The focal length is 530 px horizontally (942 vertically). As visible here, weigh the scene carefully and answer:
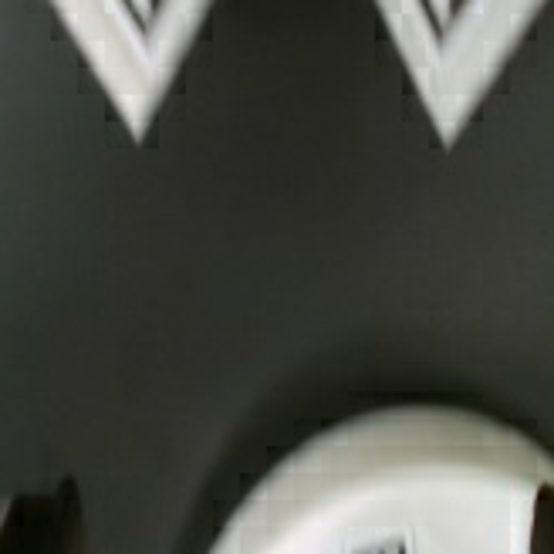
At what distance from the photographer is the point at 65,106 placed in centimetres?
15.9

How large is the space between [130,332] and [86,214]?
26mm

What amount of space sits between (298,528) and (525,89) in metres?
0.105

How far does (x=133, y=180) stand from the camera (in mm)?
166

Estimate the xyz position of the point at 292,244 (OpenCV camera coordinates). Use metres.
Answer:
(0.005, -0.006, 0.172)

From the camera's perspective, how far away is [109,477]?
19.3cm

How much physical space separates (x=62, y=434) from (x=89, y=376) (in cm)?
1.7

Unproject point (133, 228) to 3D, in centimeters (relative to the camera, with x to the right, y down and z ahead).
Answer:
(-4.6, -0.9, 17.0)

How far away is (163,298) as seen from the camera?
0.176 m

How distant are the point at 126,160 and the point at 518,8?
0.111 m

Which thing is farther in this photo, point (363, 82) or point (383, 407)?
point (383, 407)

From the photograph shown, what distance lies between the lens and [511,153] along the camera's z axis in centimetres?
16.7

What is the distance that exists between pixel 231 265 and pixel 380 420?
6.1 cm

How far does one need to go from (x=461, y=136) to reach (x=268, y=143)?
6.0 cm

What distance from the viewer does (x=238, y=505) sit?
19.7 cm

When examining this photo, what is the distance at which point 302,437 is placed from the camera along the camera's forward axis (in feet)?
0.626

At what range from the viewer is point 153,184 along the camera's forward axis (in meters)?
0.166

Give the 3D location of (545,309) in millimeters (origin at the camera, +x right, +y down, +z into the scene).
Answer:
(90, 6, 180)

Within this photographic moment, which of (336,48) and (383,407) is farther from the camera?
(383,407)

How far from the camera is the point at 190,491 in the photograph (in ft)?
0.640

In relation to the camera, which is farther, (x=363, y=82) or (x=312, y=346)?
(x=312, y=346)
